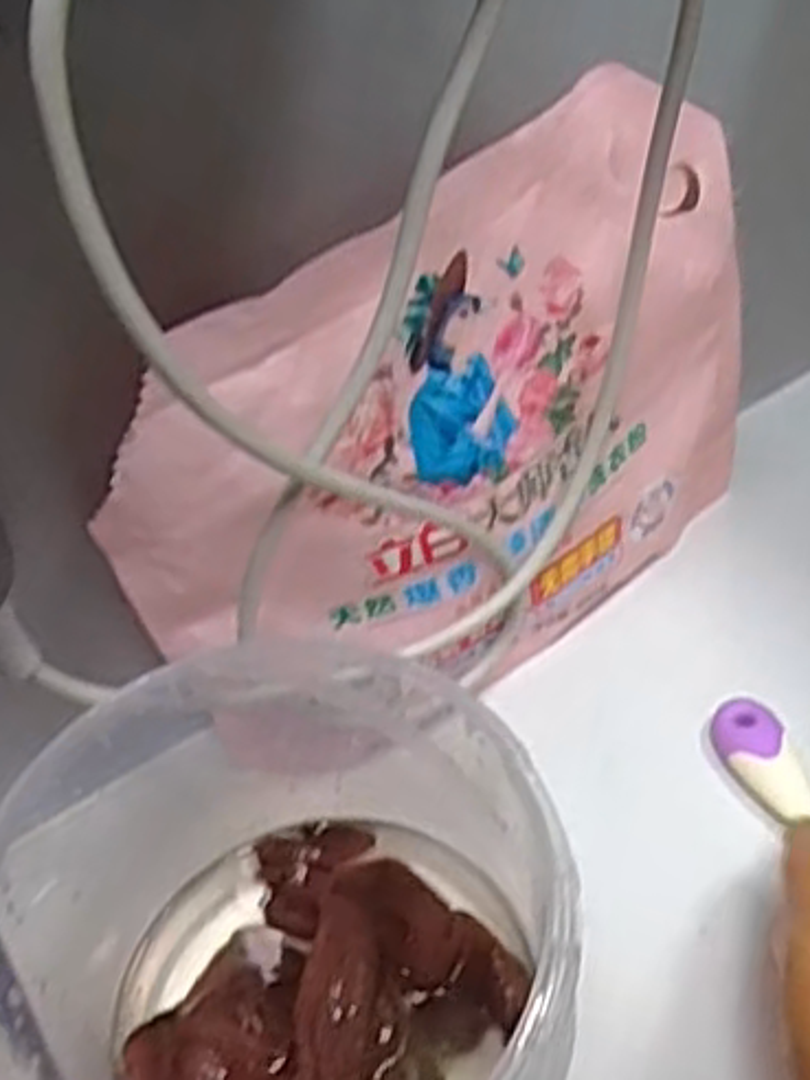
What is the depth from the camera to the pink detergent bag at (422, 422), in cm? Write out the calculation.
Edges: (91, 539), (728, 145)
Real size across the line of sight ≈ 26.3 cm
Size in the image = √((728 - 91)² + (539 - 145)²) = 749 px
Focal length ≈ 1290 px
Distance from the camera = focal length × real size / size in the image = 1290 × 26.3 / 749 = 45.3 cm
